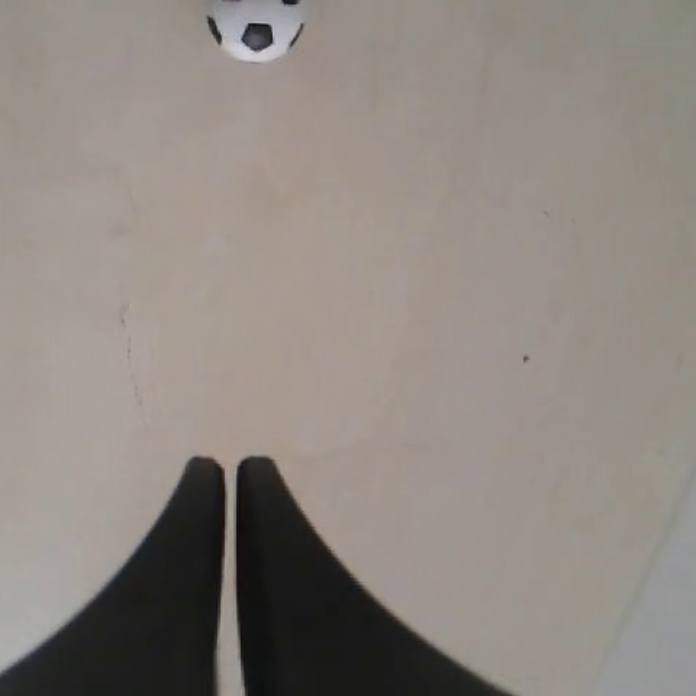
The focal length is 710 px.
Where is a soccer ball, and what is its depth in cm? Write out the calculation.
Position in the image: (255, 29)
Edge pixels: (210, 31), (300, 31)
Apparent size = 300 - 210 = 90 px
True size ≈ 3.0 cm
Distance = focal length * true size / apparent size = 710 * 3.0 / 90 = 23.7 cm
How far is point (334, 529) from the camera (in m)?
0.386
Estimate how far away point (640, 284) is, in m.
0.383
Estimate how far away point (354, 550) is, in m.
0.397
